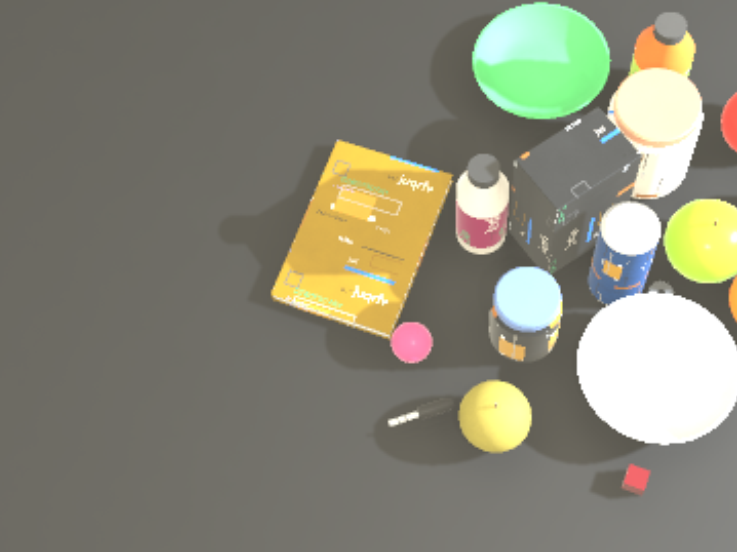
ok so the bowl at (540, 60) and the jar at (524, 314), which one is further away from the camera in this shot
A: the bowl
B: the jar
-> A: the bowl
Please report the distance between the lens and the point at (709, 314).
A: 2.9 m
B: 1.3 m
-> B: 1.3 m
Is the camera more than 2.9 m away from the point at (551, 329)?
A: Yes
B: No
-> B: No
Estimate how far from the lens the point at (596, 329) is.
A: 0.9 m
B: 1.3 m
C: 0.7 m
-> B: 1.3 m
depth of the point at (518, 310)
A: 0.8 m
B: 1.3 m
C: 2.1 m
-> B: 1.3 m
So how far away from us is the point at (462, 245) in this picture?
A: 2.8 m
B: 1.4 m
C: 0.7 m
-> B: 1.4 m
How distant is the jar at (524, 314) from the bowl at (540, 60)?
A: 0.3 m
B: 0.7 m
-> A: 0.3 m
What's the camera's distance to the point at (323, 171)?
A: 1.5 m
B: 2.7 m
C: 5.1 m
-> A: 1.5 m
